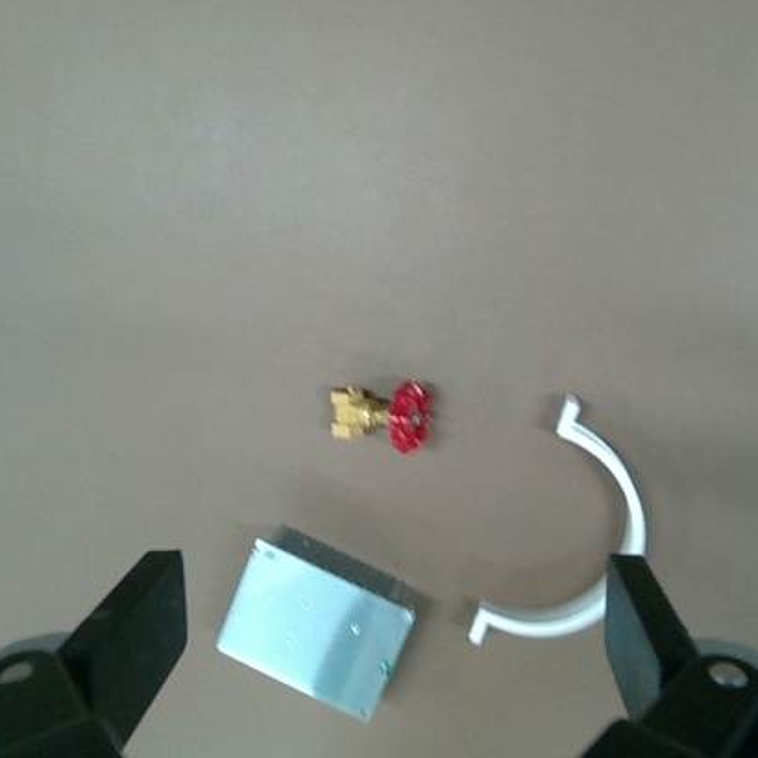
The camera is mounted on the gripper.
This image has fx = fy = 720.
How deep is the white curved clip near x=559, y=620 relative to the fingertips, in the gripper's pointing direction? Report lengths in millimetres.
349 mm from the fingertips.
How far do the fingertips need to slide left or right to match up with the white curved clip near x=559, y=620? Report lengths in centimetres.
It comes to 9.8 cm right.
